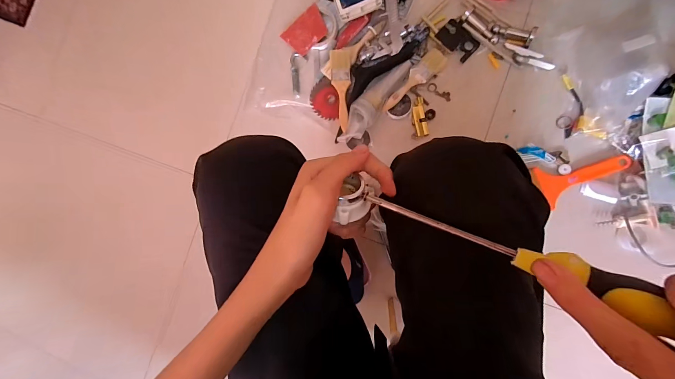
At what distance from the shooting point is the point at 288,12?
74.9cm

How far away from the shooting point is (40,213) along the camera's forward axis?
1368 millimetres

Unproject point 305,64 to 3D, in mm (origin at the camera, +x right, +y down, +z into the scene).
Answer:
(-81, -317, 732)

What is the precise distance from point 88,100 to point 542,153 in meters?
1.508

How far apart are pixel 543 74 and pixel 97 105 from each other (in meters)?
1.475

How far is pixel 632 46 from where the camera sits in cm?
60.3

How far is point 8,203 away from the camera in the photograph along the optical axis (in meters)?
1.252

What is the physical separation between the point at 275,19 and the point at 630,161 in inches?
34.17

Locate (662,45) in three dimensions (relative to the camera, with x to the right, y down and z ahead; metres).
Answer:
(0.650, -0.288, 0.581)

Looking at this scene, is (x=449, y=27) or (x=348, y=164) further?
(x=449, y=27)

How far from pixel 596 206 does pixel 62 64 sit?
1604 millimetres

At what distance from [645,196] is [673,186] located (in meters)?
0.061

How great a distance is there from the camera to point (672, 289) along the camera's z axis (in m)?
0.127

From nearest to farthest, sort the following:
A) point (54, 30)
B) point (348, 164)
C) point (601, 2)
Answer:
point (348, 164) → point (601, 2) → point (54, 30)

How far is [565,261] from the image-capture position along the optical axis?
0.149 meters

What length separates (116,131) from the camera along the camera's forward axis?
122.5cm

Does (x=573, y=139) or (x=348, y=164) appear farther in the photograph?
(x=573, y=139)

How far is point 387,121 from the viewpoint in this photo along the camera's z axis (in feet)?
2.240

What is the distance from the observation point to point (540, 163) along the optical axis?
637 millimetres

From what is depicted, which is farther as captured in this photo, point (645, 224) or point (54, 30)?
point (54, 30)

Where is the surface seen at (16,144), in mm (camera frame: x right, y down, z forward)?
(-1299, -183, 1174)

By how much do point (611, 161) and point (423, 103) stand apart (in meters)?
0.409

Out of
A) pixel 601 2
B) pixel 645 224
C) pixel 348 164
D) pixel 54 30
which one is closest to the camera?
pixel 348 164
